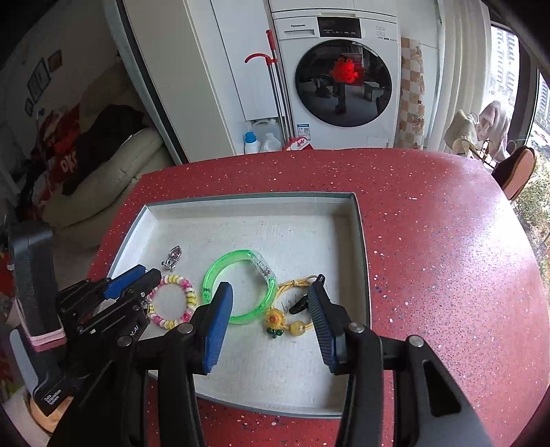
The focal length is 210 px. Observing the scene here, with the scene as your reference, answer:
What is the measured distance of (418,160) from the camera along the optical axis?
0.905 feet

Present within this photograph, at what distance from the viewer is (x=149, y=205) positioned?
27.6 centimetres

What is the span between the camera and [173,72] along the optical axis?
0.588m

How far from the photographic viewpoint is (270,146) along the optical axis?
1.043m

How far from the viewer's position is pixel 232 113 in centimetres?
89.5

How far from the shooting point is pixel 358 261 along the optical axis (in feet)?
0.583

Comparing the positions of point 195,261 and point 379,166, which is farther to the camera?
point 379,166

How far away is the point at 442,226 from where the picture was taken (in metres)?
0.199

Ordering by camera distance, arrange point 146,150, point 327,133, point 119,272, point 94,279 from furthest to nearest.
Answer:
point 327,133 → point 146,150 → point 94,279 → point 119,272

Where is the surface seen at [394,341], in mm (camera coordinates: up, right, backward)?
(-45, 53, -69)

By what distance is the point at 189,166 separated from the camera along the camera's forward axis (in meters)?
0.380

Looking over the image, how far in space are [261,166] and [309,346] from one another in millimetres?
269

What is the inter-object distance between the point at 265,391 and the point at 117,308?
13.8 cm

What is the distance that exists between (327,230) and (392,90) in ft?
3.444

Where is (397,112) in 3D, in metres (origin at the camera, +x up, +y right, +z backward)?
(0.664, 0.701, -0.855)

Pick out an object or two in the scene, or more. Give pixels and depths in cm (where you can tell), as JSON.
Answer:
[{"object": "sunflower charm", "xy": [275, 319], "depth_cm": 16.8}, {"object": "pink-and-yellow bead bracelet", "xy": [174, 302]}, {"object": "green bangle", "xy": [241, 286]}]

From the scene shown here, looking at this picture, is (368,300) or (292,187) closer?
(368,300)

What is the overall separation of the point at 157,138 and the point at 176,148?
11.3 cm
